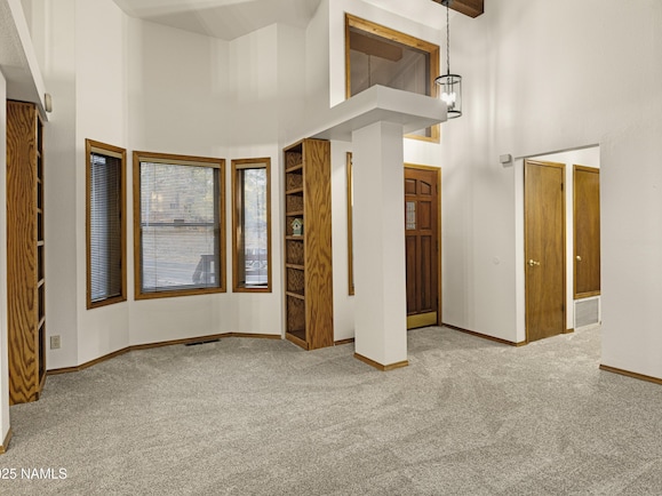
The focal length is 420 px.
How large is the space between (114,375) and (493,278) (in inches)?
162

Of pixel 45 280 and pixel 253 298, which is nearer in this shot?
pixel 45 280

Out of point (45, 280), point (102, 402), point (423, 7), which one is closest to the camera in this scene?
point (102, 402)

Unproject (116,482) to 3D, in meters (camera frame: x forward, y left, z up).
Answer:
(2.23, 1.13, -1.24)

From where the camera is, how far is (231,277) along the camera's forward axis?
5156 millimetres

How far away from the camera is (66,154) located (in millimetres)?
3979

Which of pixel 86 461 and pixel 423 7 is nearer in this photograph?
pixel 86 461

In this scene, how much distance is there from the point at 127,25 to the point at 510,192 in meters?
4.56

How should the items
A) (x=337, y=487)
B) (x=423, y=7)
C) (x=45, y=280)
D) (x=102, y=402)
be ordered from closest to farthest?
(x=337, y=487)
(x=102, y=402)
(x=45, y=280)
(x=423, y=7)

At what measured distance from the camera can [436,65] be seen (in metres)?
5.37

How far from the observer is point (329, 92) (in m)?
4.36

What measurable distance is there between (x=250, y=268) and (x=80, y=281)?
1824mm

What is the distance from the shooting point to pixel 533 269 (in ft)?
15.7

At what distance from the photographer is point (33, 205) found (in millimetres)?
3372

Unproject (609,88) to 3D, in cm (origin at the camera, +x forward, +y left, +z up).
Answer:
(369, -251, 143)

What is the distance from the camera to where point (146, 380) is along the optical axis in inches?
148

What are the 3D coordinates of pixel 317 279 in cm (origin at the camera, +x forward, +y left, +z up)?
(462, 15, -35)

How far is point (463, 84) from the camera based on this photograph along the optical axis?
518cm

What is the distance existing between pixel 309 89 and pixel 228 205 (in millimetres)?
1677

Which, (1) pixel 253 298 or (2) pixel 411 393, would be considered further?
(1) pixel 253 298

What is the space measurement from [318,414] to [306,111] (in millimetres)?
3373

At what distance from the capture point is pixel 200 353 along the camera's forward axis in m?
4.52

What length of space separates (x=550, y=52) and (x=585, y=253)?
2.64 m
